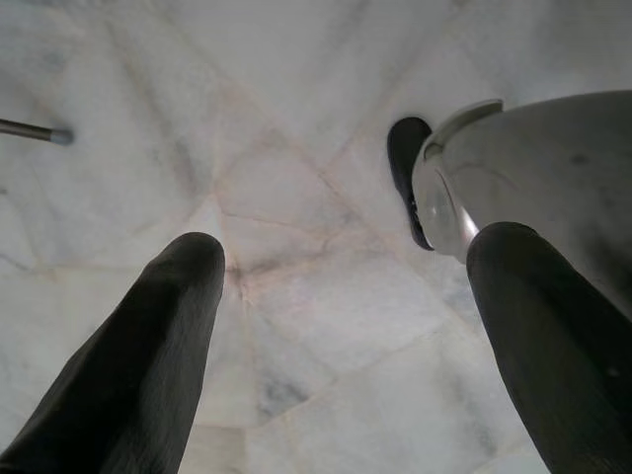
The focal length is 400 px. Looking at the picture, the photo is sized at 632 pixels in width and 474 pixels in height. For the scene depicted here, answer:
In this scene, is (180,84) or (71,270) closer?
(180,84)

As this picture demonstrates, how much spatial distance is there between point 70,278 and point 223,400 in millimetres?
355

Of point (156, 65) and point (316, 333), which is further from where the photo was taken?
point (316, 333)

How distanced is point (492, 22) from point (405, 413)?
60.3cm

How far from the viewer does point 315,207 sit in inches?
23.61

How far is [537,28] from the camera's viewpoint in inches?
19.65

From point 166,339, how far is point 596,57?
24.65 inches

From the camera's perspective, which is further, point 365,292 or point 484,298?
point 365,292

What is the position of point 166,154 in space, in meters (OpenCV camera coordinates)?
(-0.240, -0.133, 0.610)

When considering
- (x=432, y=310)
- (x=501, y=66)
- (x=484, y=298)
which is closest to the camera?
(x=484, y=298)

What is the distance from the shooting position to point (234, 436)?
73.3 centimetres

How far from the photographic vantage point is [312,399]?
2.258 feet

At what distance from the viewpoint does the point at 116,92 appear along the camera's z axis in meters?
0.593

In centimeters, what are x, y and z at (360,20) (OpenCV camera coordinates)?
(5.3, -29.2, 52.1)

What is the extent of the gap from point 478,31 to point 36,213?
0.754m

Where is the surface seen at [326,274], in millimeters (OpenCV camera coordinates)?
(9, 54, 626)

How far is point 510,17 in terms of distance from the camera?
19.66 inches

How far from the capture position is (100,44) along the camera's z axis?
0.576 metres

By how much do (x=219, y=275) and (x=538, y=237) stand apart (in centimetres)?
7.6

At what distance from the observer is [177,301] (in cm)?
7.0

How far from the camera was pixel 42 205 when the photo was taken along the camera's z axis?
671mm

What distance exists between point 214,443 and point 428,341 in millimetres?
449

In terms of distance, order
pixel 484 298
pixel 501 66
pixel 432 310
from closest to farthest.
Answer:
1. pixel 484 298
2. pixel 501 66
3. pixel 432 310
